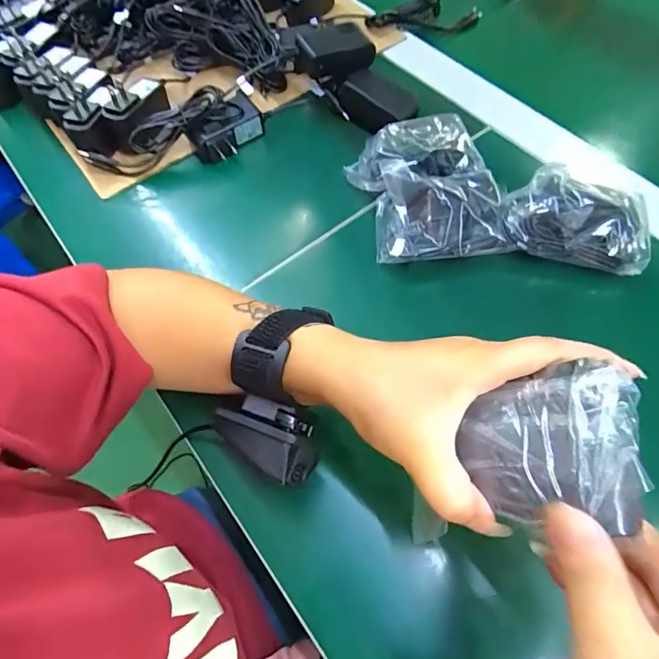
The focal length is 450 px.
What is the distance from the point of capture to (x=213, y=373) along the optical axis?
0.28m

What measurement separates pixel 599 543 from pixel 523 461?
1.53 inches

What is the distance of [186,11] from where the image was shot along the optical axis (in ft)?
1.55

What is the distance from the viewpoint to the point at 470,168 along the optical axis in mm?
385

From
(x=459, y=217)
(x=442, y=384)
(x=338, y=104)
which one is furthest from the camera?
(x=338, y=104)

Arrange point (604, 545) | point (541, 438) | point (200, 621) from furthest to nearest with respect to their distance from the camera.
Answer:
point (200, 621) > point (541, 438) > point (604, 545)

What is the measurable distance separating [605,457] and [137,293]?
10.51 inches

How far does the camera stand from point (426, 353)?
0.727 feet

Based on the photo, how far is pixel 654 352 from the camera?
0.44 meters

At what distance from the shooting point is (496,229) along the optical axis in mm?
351

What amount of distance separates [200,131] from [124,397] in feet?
0.92

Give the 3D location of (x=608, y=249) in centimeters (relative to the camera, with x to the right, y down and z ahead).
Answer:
(21.3, -6.1, 34.4)

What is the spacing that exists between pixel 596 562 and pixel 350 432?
0.606ft

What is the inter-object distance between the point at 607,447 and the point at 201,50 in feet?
1.77

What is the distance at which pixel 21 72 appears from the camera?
1.485 feet

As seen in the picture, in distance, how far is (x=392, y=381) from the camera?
0.710 ft

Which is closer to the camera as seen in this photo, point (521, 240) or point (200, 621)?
point (200, 621)

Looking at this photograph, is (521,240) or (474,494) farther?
(521,240)

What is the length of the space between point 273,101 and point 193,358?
331 millimetres

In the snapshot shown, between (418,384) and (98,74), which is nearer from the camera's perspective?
(418,384)

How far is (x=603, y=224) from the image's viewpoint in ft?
1.10

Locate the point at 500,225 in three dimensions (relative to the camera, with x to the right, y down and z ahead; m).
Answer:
(0.135, -0.082, 0.354)

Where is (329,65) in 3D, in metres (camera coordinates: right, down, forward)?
(0.000, -0.255, 0.435)
